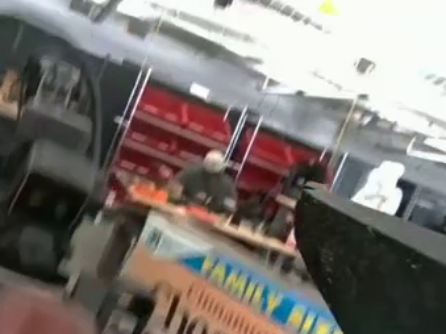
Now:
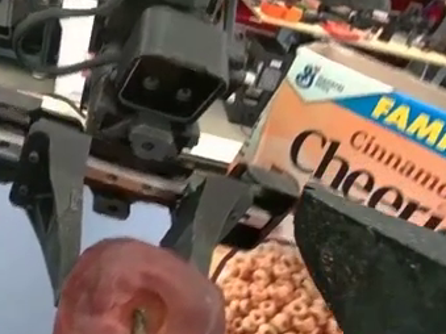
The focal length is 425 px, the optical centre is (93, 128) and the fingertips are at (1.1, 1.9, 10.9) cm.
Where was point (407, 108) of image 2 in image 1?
[223, 264]
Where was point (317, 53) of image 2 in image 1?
[162, 218]
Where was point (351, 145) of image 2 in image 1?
[189, 296]
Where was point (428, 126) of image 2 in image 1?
[237, 280]
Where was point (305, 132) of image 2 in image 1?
[155, 284]
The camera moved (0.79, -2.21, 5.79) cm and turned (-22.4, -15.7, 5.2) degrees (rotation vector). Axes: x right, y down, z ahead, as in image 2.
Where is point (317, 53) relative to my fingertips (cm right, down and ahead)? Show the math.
In image 1: (162, 218)
Lens distortion: small, but the shift is too small to rely on once the turn is undone
Depth ≈ 30.0 cm
Right of the camera ≈ 16.0 cm
Down from the camera ≈ -5.4 cm
Offset = (right, down, depth) - fingertips = (16.0, -5.4, 30.0) - (1.1, 1.9, 10.9) = (14.9, -7.3, 19.1) cm
Would closing now pinch that exact spot? no
